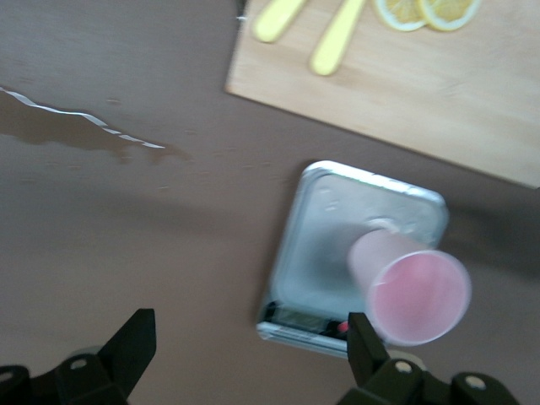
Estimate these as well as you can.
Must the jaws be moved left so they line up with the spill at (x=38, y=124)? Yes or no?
yes

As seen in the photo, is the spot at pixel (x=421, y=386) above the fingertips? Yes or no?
no

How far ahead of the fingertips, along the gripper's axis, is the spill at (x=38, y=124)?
about 6.6 in

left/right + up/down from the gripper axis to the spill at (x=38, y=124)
8.7 in left, 5.1 in up

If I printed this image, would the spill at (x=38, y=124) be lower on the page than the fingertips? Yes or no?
no

